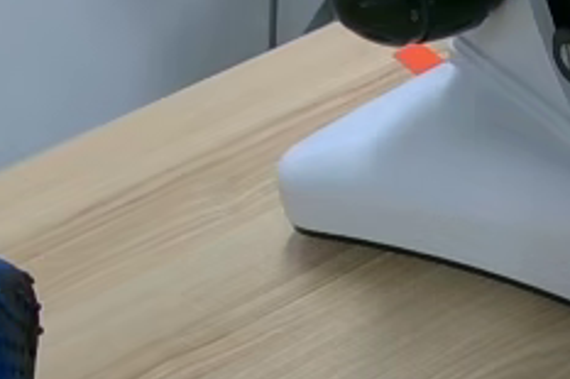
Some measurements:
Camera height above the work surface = 30 centimetres
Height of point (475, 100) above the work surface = 7 centimetres
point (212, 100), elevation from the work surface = 0 centimetres
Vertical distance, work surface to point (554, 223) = 5 centimetres
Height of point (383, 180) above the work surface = 5 centimetres
